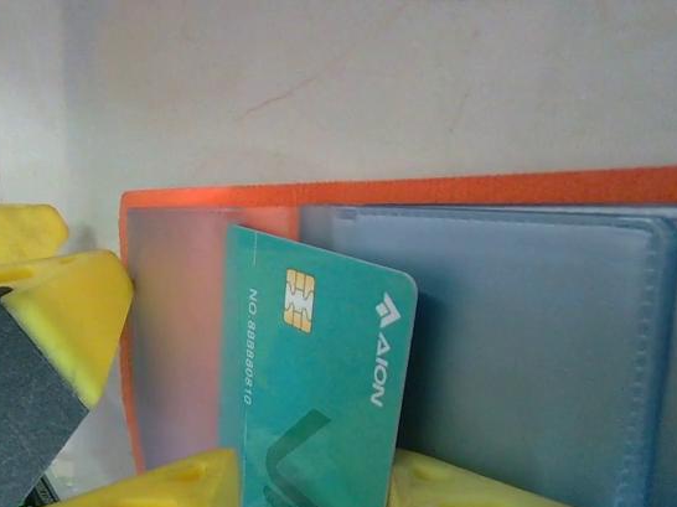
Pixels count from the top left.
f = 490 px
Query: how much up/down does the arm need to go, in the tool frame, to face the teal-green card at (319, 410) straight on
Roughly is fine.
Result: 12 mm up
